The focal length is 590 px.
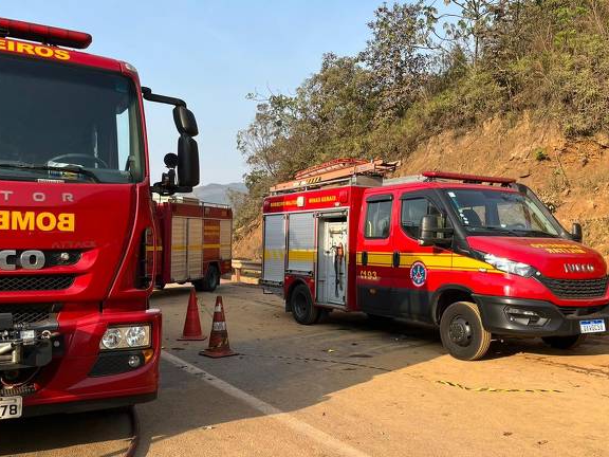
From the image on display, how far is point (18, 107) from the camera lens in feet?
14.3

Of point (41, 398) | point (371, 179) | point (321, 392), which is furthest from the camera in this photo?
point (371, 179)

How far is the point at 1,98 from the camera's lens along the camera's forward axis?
4331 mm

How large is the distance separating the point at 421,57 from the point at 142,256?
22777 mm

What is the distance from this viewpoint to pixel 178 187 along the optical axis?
16.8 ft

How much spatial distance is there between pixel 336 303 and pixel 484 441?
5.86 m

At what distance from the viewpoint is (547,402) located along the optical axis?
5.76 m

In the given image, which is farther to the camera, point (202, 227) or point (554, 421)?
point (202, 227)

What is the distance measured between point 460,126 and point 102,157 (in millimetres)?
17564

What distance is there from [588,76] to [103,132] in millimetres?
13960

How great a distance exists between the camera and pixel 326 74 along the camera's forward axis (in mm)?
29791

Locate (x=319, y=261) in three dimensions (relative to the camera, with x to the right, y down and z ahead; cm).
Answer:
(28, 62, 1093)

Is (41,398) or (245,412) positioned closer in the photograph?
(41,398)

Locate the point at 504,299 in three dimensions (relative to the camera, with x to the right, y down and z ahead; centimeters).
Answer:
(242, 86, 717)

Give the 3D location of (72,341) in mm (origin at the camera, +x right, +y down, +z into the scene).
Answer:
(-1603, 778, 4017)

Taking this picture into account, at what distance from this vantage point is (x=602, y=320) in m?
7.32

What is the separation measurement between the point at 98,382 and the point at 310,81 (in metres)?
28.9

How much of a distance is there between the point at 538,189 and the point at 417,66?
1142 centimetres

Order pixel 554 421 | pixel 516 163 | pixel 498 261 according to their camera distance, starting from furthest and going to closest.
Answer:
pixel 516 163 > pixel 498 261 > pixel 554 421

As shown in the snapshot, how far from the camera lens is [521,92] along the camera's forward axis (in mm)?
18124

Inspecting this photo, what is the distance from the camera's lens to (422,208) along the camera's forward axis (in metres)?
8.57

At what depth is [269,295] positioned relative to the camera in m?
17.0

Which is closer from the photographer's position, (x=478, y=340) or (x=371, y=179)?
(x=478, y=340)
